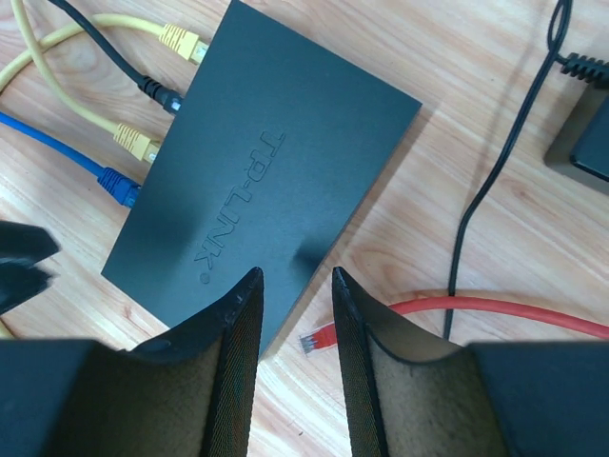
Question: Is the red plug at (319, 340) less than 10 centimeters away from the gripper tips or not?
Answer: yes

Question: The black plug at (157, 92): left or right of the hand?
Answer: left

Question: Along the approach direction, how far is the black adapter at (582, 143) past the fingertips? Measure in cm. Roughly is fine.
Answer: 3

Question: Estimate how far the blue plug at (119, 186) sits to the left or right of the gripper tips. Measure in cm. Roughly is fine.
Answer: left 10

Question: Which way should I jog the tool to line it up with the black adapter at (582, 143), left or right?
Answer: right

Question: Depth of the black plug at (157, 92) from the viewer? Measure in cm. Roughly is fine.
Answer: 19

